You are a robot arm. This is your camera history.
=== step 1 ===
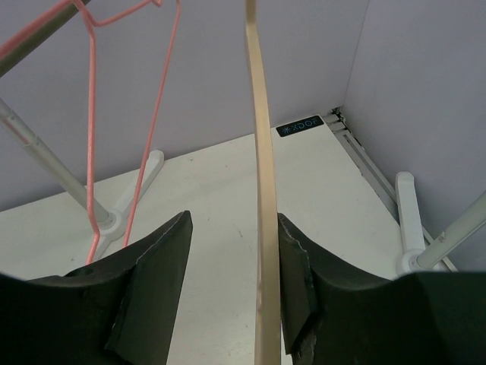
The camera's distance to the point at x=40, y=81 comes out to 465 mm.
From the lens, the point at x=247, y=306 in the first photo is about 488 mm away.
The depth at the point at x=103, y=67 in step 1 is 479 mm.
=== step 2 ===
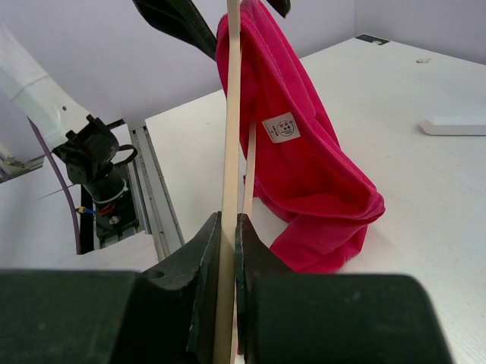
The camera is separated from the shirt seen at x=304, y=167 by 256 mm.
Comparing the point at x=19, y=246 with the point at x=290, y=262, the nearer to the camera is the point at x=290, y=262.
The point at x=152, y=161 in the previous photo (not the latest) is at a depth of 644 mm.
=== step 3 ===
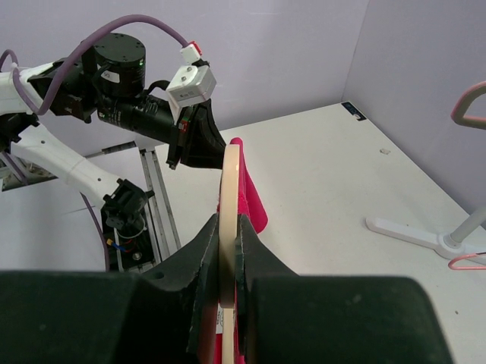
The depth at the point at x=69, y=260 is 662 mm.
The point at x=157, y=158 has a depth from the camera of 880 mm.
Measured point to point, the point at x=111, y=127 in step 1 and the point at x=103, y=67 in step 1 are 123 mm apart.
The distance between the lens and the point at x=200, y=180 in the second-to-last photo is 545 mm.
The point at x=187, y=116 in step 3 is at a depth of 367 mm.
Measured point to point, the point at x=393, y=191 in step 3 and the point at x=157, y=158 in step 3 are 668 mm apart.
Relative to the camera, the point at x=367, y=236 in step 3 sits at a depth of 704 mm.
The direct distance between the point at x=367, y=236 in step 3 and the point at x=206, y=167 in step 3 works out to 461 mm.
